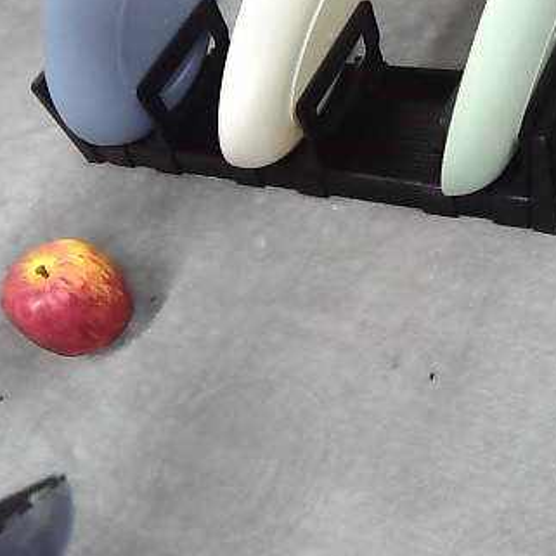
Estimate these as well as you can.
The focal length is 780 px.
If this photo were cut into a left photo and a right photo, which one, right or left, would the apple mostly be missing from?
right
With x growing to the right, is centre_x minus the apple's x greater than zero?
yes
